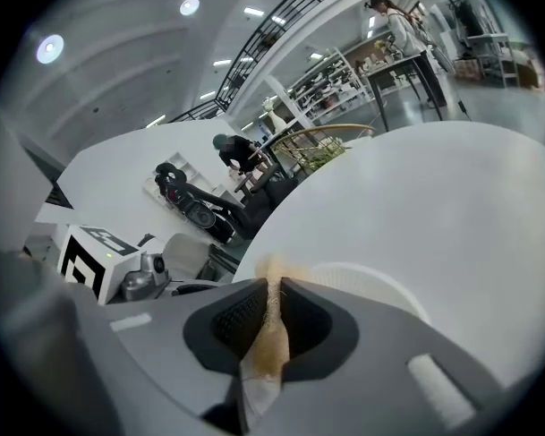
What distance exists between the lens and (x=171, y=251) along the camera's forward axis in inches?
29.23

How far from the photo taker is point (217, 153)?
2886 mm

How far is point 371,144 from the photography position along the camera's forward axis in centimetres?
20.7

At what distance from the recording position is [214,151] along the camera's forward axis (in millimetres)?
2845

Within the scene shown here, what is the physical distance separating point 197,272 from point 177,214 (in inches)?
77.39

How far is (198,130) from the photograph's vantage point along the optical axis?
263.4cm

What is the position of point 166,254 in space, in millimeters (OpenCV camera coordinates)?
(-679, 240, 734)

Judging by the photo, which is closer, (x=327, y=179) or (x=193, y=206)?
(x=327, y=179)

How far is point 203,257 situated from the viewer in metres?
0.748

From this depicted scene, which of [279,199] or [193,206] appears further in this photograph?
[193,206]

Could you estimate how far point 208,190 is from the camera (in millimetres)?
2638

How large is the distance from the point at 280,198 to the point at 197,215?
1449mm

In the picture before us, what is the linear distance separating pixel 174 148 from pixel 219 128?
4.464 ft

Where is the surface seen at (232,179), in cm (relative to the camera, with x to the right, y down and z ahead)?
(-96.7, -91.9, 310.5)

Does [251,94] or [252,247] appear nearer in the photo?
[252,247]

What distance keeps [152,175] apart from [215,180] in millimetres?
1259

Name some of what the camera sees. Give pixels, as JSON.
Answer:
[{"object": "plate", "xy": [376, 283]}, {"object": "tan scrubber", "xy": [267, 343]}]

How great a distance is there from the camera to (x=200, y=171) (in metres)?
2.571
